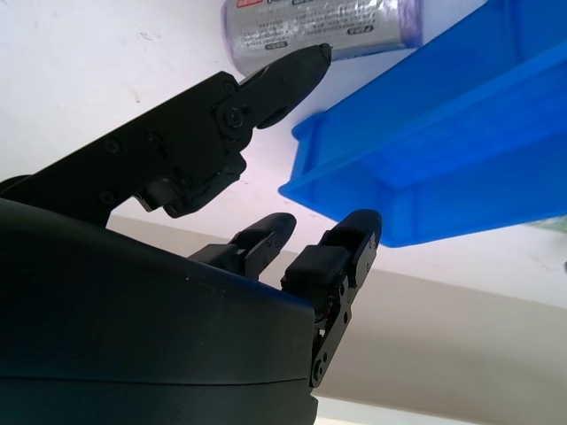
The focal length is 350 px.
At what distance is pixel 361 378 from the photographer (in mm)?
569

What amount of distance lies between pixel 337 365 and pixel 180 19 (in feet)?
1.747

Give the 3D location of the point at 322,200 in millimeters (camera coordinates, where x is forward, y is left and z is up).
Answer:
(308, -27, 11)

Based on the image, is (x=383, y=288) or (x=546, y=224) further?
(x=383, y=288)

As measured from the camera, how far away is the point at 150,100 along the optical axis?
0.314 metres

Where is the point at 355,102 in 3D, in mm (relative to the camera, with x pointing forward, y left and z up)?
(270, -50, 86)

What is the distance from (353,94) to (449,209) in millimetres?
149

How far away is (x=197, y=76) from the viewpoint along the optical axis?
284 millimetres

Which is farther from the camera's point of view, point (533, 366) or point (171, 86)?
point (533, 366)

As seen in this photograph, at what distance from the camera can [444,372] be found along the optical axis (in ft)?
1.901

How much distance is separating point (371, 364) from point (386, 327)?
6.6cm

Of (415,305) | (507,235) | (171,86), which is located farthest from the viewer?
(415,305)

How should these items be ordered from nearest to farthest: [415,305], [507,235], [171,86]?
[171,86] < [507,235] < [415,305]

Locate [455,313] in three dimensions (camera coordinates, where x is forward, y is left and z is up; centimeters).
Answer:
(60.2, -28.7, -17.5)

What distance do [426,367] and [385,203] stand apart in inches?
14.13

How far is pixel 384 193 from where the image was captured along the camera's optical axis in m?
0.380

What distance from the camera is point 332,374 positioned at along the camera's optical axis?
568 mm

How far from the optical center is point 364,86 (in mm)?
270

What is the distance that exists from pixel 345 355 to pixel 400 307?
125mm

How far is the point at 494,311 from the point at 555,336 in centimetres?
11.3

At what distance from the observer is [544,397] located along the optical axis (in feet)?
1.898

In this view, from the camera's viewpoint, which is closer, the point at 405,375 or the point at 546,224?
the point at 546,224

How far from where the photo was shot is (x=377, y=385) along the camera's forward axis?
1.862ft
